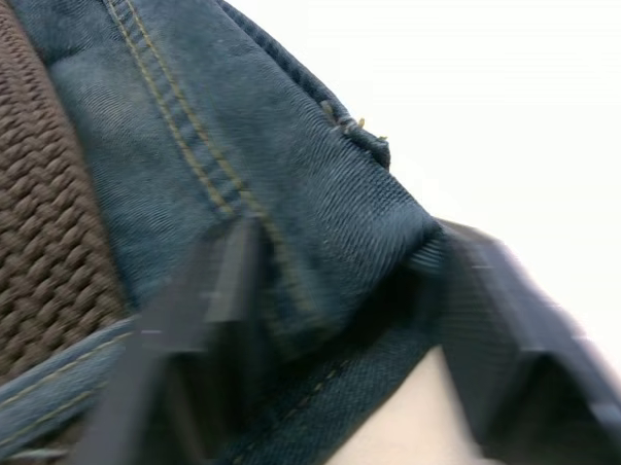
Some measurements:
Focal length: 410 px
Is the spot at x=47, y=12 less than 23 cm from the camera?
Yes.

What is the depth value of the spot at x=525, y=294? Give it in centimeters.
It's about 6.4 cm away.

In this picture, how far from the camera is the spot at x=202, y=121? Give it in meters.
Its depth is about 0.109 m.

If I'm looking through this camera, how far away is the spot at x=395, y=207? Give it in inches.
I'd say 3.3 in.

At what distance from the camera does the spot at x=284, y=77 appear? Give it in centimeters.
The camera is 10.6 cm from the spot at x=284, y=77.

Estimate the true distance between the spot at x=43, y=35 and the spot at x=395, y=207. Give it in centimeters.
They're about 13.5 cm apart.

